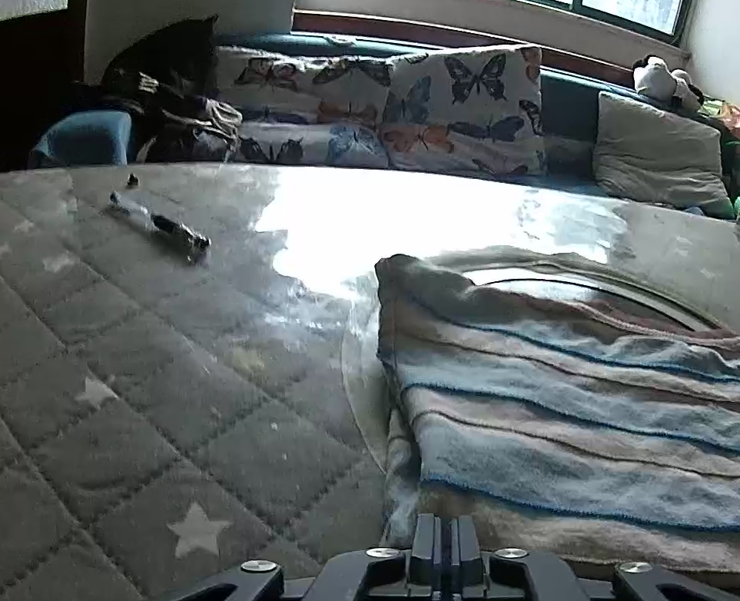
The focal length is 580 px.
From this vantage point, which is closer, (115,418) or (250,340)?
(115,418)

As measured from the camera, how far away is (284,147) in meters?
1.660

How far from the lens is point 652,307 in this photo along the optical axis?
405 millimetres

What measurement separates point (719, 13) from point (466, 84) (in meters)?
1.765

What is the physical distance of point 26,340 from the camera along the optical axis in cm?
27.9

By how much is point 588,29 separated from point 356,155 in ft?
5.578

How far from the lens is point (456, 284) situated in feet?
1.018

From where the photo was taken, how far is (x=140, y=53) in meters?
1.708

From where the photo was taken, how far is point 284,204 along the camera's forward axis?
476 mm

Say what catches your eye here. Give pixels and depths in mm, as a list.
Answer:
- grey quilted table cover [57, 387]: 248 mm

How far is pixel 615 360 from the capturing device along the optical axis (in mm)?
308

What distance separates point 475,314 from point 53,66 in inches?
90.45

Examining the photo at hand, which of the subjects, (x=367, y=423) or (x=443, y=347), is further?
(x=443, y=347)

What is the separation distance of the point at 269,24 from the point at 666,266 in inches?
72.27

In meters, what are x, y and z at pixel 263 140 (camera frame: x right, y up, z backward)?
(-0.326, 0.485, -1.655)

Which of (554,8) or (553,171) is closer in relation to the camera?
(553,171)

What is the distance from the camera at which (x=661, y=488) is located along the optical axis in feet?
0.696

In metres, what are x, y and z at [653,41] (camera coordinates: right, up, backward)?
(1.456, 1.476, -2.597)
